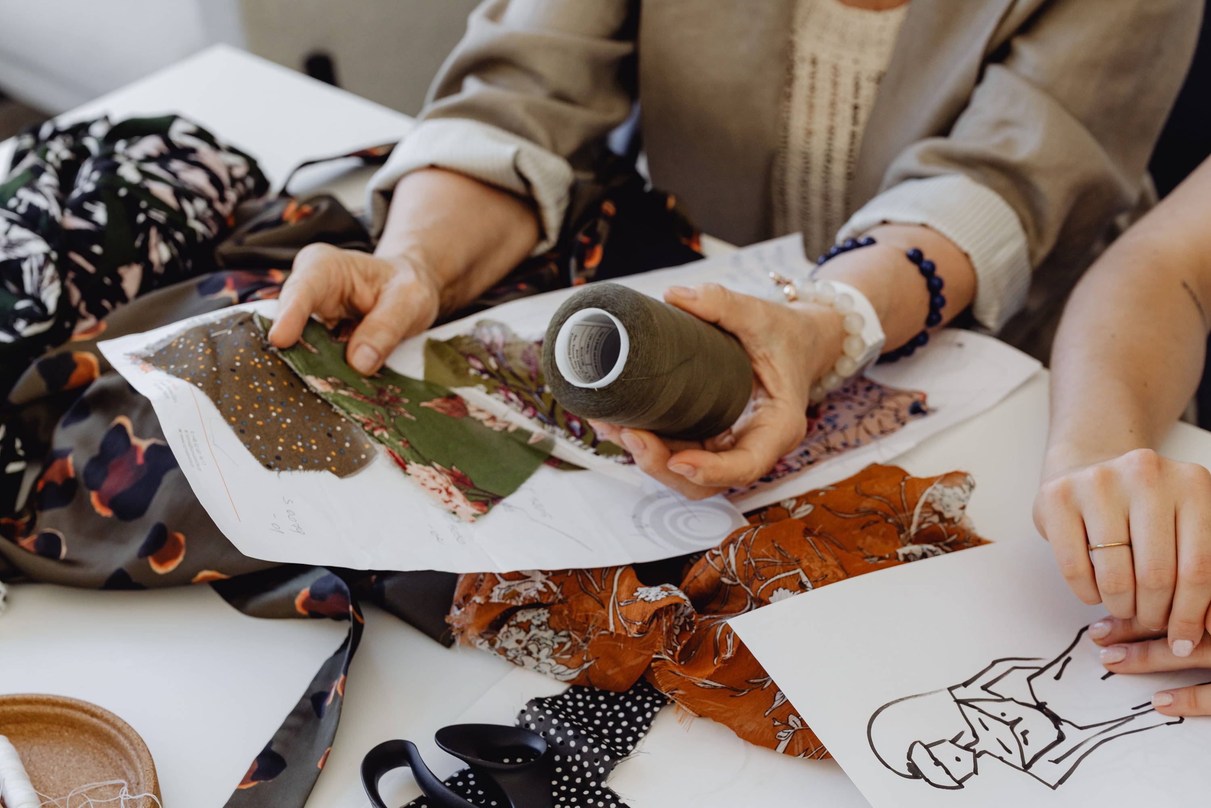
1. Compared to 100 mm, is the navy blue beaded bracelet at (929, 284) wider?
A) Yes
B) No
B
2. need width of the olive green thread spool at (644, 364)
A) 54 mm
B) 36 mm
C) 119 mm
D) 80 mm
A
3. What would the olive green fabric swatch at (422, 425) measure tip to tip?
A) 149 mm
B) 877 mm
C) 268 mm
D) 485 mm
A
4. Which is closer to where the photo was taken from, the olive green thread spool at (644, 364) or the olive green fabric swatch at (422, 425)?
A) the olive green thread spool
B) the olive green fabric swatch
A
